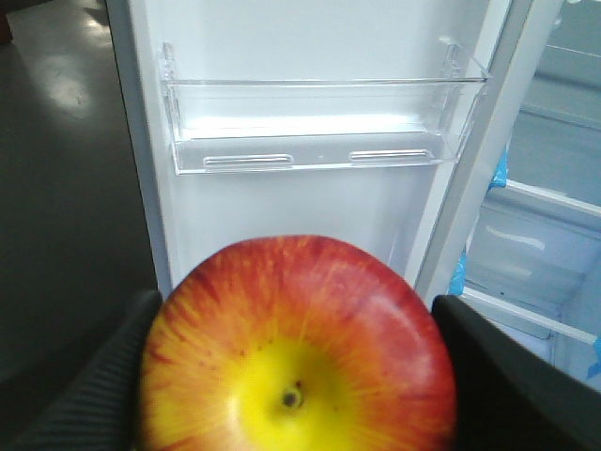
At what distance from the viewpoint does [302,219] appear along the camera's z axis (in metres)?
0.559

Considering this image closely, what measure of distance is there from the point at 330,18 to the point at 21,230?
1.619m

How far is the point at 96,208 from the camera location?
1.722m

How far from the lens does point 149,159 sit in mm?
452

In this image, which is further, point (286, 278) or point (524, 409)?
point (286, 278)

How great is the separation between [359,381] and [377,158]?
0.364 m

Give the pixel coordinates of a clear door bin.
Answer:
[320, 132]

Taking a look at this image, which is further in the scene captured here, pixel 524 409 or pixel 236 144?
pixel 236 144

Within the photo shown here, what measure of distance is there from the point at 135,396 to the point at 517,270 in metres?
1.270

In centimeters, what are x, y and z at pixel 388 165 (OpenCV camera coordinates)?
(8.4, -4.2, 43.5)

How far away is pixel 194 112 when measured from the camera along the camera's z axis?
434 mm

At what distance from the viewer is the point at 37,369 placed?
82mm

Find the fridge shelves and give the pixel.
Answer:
(554,188)

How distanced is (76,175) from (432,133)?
169.7 cm

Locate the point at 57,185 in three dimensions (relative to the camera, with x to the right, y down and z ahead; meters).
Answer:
(-0.934, -0.096, 1.809)

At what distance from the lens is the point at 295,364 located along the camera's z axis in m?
0.093

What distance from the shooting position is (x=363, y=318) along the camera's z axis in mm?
94

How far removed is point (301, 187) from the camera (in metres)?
0.526

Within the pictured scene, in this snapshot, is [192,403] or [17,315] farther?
[17,315]
